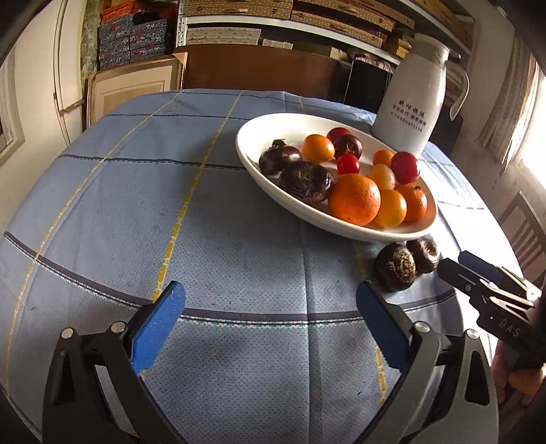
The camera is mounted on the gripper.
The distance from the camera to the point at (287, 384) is 100 millimetres.
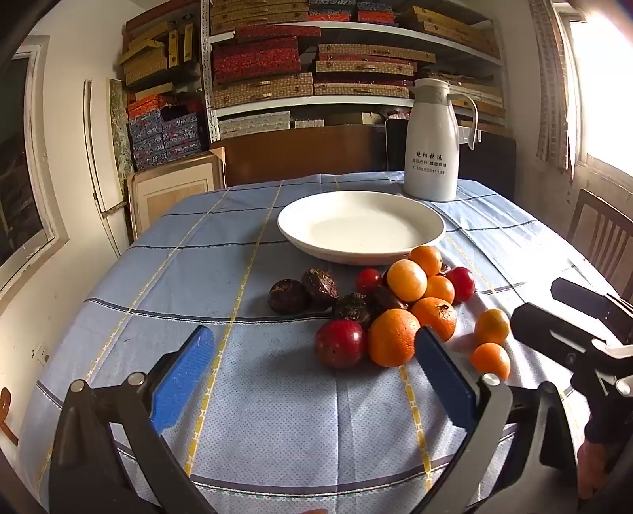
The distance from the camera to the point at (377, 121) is 1210 millimetres.
